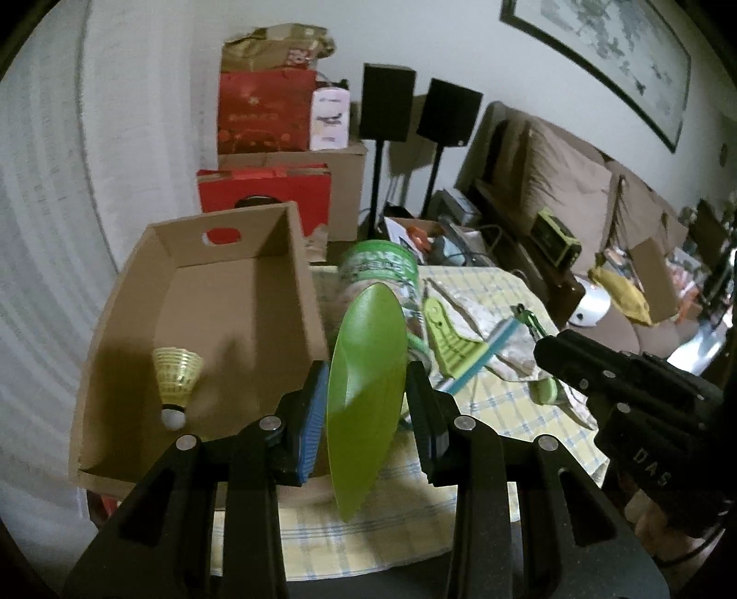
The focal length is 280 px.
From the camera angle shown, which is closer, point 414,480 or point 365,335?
point 365,335

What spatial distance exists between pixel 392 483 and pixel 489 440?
0.201 m

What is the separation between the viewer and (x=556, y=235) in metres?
0.569

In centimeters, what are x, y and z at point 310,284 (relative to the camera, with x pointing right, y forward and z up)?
(-5.2, 26.6, 1.3)

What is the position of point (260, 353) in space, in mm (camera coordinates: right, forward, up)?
(-121, 305, -64)

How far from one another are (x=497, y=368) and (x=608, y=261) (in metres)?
1.003

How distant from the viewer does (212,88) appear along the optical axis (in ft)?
1.396

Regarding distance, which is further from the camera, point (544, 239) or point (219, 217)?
point (544, 239)

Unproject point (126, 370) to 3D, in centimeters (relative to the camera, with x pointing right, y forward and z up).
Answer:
(-25.9, 21.8, -7.9)

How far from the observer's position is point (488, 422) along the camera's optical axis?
27.7 cm

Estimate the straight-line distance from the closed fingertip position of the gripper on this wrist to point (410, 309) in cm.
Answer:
13.9

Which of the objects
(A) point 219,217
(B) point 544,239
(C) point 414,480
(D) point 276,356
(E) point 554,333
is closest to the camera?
(C) point 414,480

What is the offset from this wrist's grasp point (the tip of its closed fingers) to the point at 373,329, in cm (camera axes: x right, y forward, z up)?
(0.4, 0.1, 2.0)

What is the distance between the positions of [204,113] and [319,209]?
0.366 m

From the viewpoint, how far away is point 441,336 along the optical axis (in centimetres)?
34.7

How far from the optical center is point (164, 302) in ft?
1.109

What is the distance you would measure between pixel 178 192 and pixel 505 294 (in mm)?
593

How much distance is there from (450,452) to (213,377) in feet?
0.923

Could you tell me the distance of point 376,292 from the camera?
0.140 m

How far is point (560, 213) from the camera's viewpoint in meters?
0.815

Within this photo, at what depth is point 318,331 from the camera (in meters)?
0.227

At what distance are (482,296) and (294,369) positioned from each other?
0.312 meters

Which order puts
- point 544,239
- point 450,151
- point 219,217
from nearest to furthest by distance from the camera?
point 219,217 → point 544,239 → point 450,151

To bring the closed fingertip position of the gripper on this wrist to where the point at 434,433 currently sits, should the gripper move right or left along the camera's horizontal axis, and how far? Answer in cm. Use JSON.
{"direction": "right", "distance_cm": 2.0}

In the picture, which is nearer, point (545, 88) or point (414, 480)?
point (414, 480)

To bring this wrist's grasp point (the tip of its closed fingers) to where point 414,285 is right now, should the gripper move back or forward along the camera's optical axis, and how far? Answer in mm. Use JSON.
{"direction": "forward", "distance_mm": 165}

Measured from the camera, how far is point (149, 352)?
10.92 inches
